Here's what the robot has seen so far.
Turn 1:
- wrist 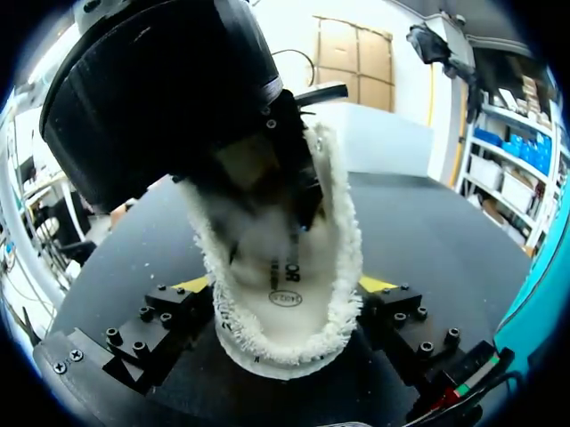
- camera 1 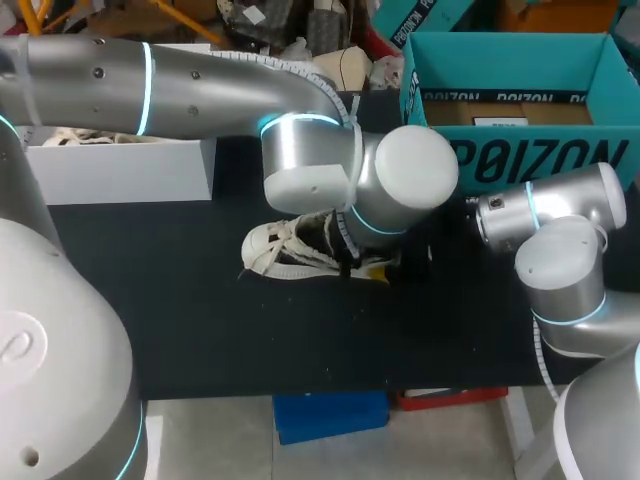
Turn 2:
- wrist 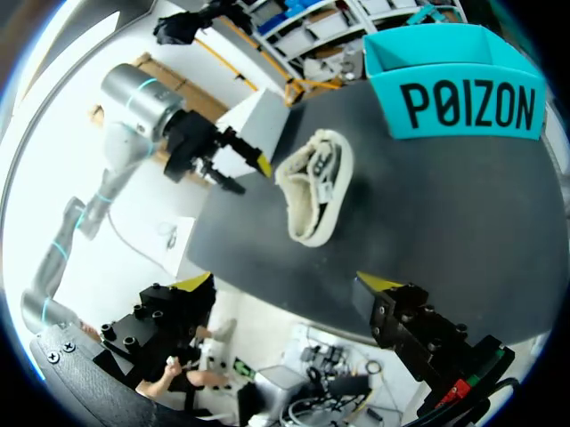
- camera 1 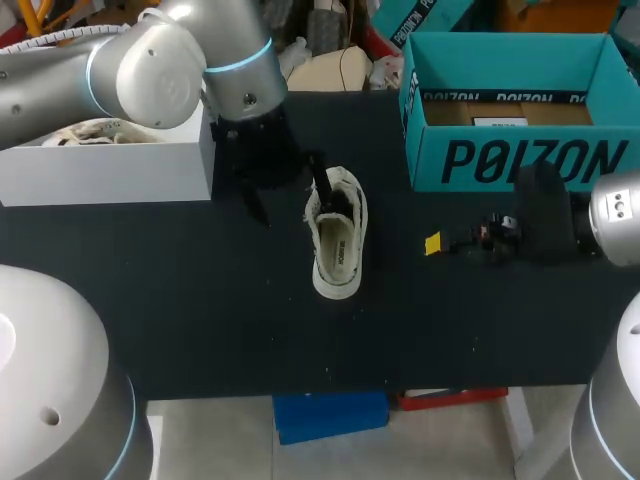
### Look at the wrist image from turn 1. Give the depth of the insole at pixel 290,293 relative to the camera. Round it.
10 cm

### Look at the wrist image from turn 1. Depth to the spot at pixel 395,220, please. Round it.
21 cm

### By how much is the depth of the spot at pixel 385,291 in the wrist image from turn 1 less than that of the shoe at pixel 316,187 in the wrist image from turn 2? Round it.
24 cm

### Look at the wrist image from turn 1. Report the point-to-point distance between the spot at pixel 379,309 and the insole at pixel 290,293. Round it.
5 cm

